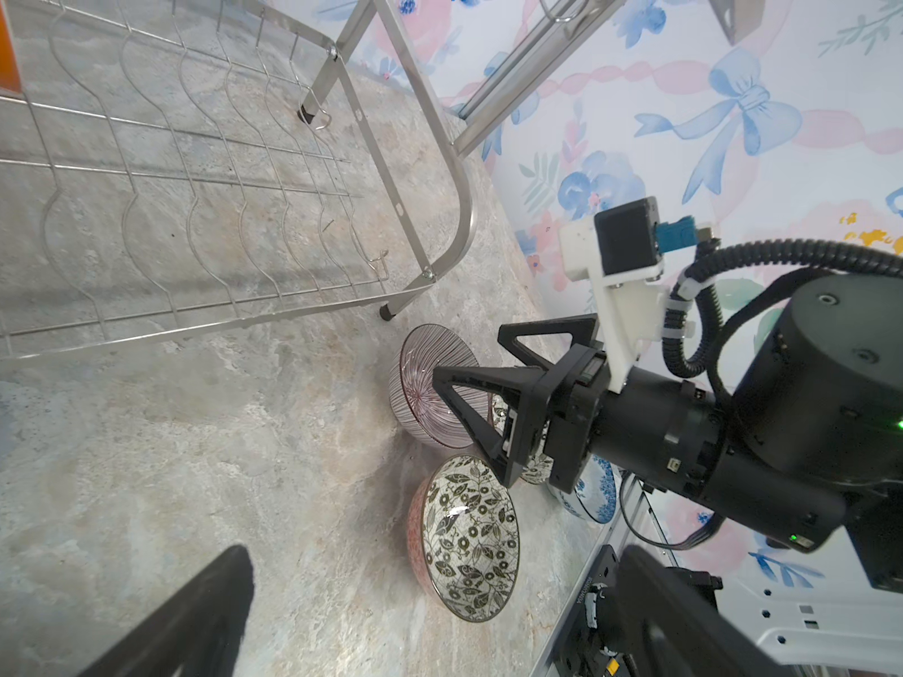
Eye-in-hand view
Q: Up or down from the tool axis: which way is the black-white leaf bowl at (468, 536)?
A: down
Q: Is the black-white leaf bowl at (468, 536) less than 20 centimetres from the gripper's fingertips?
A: no
